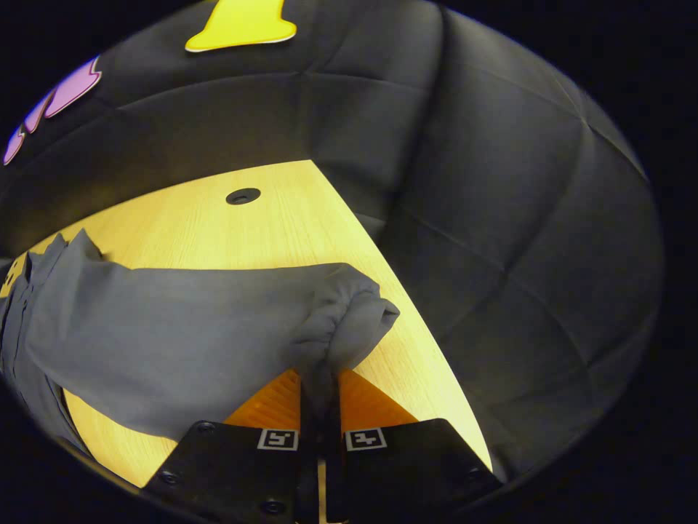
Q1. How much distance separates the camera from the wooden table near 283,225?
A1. The depth is 9.7in.

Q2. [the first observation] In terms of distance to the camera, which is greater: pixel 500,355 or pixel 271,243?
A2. Looks like pixel 500,355.

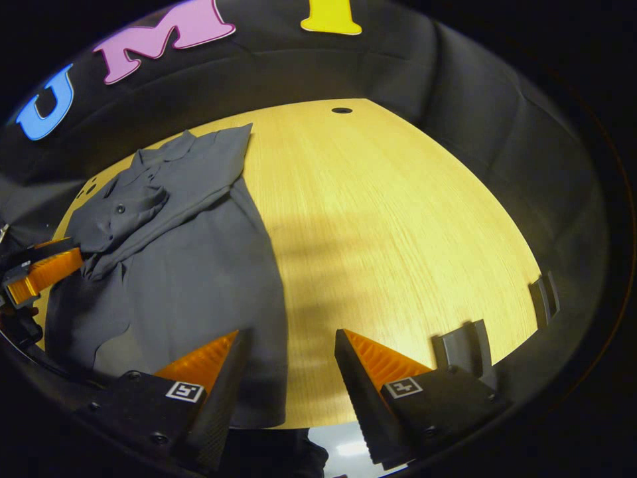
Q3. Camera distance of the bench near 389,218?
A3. Around 9.4in.

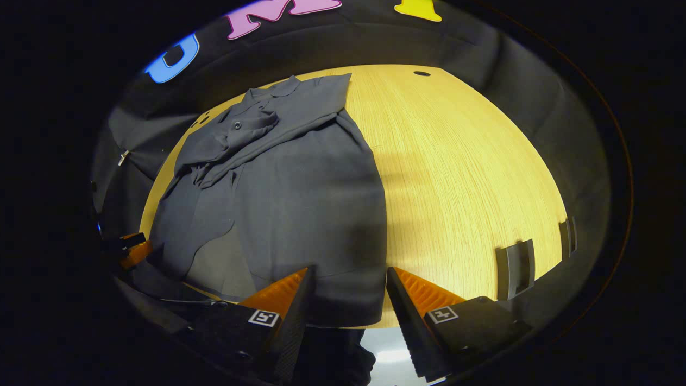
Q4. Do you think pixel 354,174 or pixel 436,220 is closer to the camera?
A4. Pixel 436,220, it seems.

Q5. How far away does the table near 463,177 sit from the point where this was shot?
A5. About 7.1in.

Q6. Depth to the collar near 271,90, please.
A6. About 16.6in.

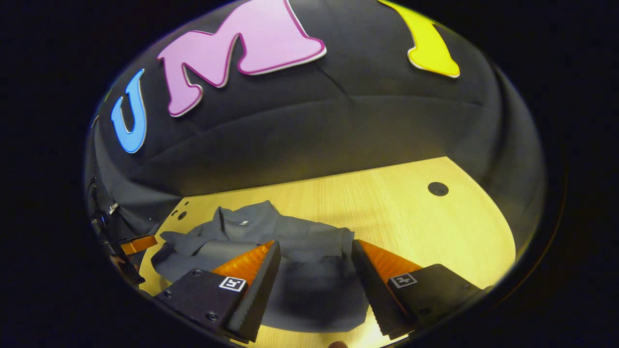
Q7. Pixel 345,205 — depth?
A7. Estimated at 12.1in.

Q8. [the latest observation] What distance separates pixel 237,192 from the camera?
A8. I'd estimate 17.6in.

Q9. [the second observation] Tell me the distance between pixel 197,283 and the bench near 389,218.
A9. They're about 8.9in apart.

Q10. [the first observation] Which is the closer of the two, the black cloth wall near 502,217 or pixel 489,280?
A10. Going with the black cloth wall near 502,217.

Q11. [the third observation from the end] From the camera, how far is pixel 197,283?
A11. Estimated at 7.3in.

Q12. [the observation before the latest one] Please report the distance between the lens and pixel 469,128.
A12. The camera is 8.7in from pixel 469,128.

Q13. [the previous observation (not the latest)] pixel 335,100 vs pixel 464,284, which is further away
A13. I'd go with pixel 335,100.

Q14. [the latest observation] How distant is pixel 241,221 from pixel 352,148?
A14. That's roughly 12.4in.

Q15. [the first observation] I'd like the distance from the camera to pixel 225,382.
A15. 4.6in, roughly.

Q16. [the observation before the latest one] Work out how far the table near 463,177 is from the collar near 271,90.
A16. They're about 22.1in apart.

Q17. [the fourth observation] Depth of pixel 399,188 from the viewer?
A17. The depth is 11.8in.

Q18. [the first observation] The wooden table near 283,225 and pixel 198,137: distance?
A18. About 10.4in, straight-line.

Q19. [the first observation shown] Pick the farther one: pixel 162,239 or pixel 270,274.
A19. I'd go with pixel 162,239.

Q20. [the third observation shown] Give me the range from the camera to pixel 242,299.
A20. Pixel 242,299 sits about 5.4in away.

